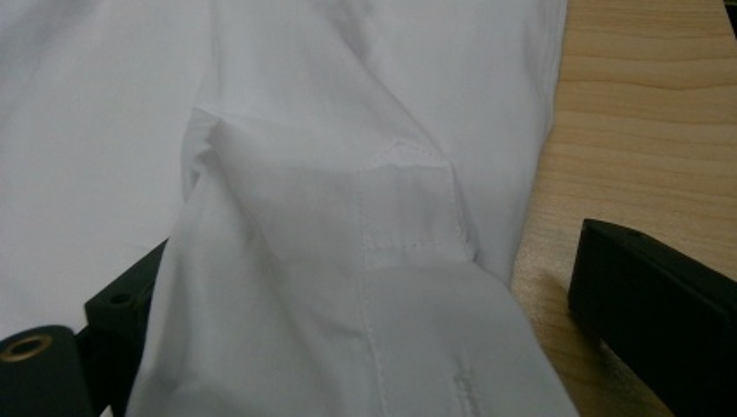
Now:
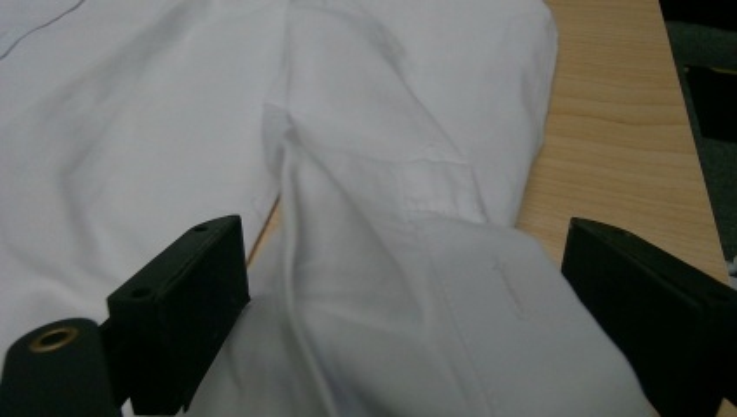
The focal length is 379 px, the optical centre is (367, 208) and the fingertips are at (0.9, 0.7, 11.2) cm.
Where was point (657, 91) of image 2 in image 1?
[704, 40]
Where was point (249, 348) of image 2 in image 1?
out of view
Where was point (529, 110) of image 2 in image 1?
[533, 78]
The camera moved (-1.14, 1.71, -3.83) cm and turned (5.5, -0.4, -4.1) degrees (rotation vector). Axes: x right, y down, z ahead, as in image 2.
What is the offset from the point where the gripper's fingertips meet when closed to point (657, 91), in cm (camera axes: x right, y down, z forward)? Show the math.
Same point in image 1: (704, 40)
Lens distortion: small
Corrected for the turn = (704, 40) rotated by (-5.5, 0.4, 4.1) degrees = (707, 104)
Disparity in x = 707 − 657 = 50 px
Pixels from centre = 707 − 367 = 340 px
Depth = (focal length × move right − pixels from centre × move ahead) ÷ disparity = (379 × (-1.14) − 340 × (-3.83)) ÷ 50 = (-432.06 − (-1302.2)) ÷ 50 = 870.14 ÷ 50 = 17.4 cm
Right of the camera ≈ 13.5 cm
Down from the camera ≈ -5.4 cm
From the fingertips = (right, down, depth) − fingertips = (13.5, -5.4, 17.4) − (0.9, 0.7, 11.2) = (12.6, -6.1, 6.2) cm
Between the fingers? no
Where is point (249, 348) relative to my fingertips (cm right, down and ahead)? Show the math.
Same point in image 1: out of view, so can't triangulate
Estimated depth ≈ 9.9 cm
Right of the camera = (x − centre x) × depth ÷ focal length = (249 − 367) × 9.9 ÷ 379 = -3.1 cm
Down from the camera = (y − centre y) × depth ÷ focal length = (348 − 208) × 9.9 ÷ 379 = 3.7 cm
From the fingertips = (right, down, depth) − fingertips = (-3.1, 3.7, 9.9) − (0.9, 0.7, 11.2) = (-4.0, 3.0, -1.3) cm
Between the fingers? no
